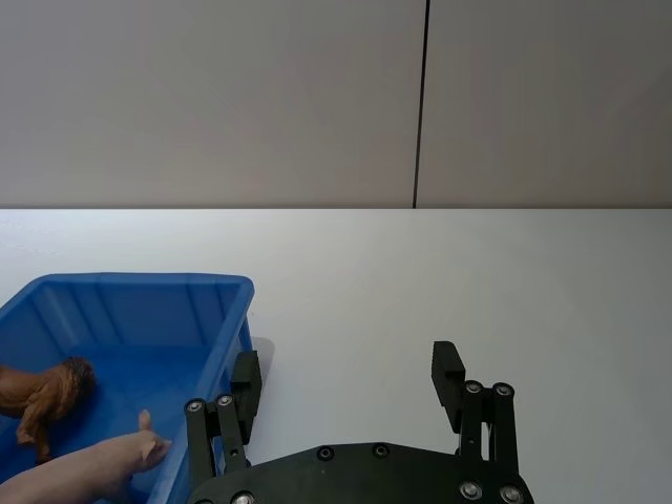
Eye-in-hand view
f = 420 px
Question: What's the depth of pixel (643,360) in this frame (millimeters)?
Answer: 328

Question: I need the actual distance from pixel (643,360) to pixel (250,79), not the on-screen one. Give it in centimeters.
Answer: 48.1

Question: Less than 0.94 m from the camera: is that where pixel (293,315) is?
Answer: yep

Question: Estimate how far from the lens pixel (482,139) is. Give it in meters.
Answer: 0.499

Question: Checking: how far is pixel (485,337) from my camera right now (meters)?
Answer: 0.355

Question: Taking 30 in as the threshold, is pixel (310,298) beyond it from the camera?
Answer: nope

